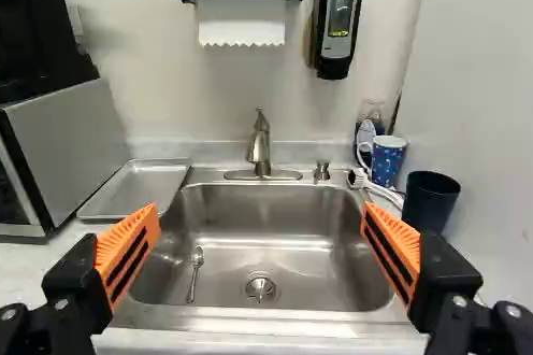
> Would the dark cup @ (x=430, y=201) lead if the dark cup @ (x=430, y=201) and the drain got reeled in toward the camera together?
yes
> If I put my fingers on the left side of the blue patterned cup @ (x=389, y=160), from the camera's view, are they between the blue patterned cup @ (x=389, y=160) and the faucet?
yes
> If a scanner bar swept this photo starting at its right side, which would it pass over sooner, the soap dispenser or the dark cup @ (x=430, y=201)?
the dark cup
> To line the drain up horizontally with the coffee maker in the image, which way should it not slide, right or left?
right
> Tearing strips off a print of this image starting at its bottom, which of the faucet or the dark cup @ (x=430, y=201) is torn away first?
the dark cup
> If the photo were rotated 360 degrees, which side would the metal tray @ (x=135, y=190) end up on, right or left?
left
